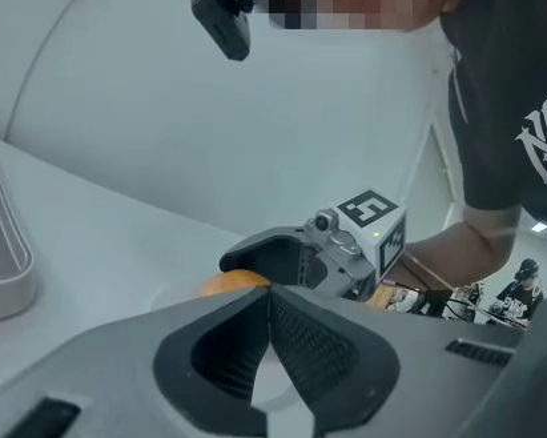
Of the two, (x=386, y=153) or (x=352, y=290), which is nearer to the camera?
(x=352, y=290)

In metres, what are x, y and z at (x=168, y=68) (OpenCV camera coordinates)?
(-0.288, -0.408, 0.411)

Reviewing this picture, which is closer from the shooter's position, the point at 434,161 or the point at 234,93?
the point at 234,93

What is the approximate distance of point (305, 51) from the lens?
60.3 cm

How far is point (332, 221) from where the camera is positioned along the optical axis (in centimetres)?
21.8

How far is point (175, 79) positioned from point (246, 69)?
0.234m

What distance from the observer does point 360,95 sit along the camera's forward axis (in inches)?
33.24

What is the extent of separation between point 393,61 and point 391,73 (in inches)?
3.28

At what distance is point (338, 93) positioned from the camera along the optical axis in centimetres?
77.0

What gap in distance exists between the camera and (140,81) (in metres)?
0.389

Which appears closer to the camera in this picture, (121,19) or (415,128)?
(121,19)

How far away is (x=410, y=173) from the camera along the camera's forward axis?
1453 millimetres

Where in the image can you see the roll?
[236, 281]

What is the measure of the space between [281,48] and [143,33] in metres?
0.459

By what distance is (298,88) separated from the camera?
65.6 cm

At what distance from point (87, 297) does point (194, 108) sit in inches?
20.94

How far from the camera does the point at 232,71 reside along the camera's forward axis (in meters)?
0.508

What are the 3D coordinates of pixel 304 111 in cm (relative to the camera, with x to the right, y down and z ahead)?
(12.6, -41.7, 70.8)
